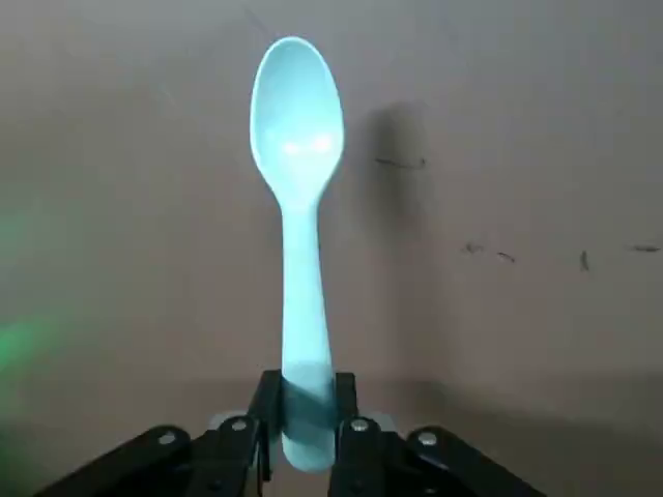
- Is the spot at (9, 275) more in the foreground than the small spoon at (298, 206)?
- no
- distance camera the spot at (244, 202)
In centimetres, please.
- About 20.8 centimetres.
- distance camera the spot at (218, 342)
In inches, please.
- Estimated at 9.9 inches.
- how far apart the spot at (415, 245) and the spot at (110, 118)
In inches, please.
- Around 7.3 inches, point to point.
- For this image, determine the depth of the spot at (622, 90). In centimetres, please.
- The camera is 13.2 centimetres from the spot at (622, 90).
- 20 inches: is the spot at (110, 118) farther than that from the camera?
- no
